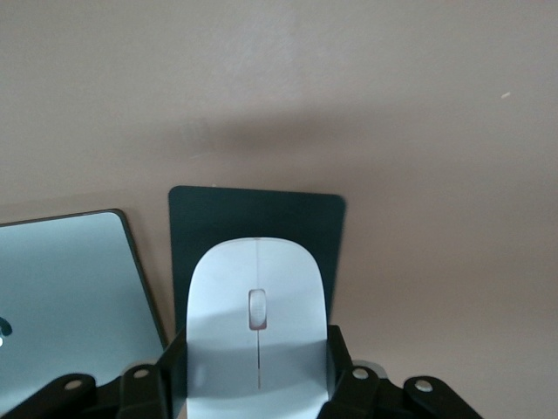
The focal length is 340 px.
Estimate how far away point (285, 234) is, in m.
0.325
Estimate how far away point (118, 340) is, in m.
0.351
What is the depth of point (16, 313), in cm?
33.6
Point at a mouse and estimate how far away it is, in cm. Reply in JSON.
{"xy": [256, 320], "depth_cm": 14.0}
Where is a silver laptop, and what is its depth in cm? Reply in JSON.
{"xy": [76, 309], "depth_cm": 33.6}
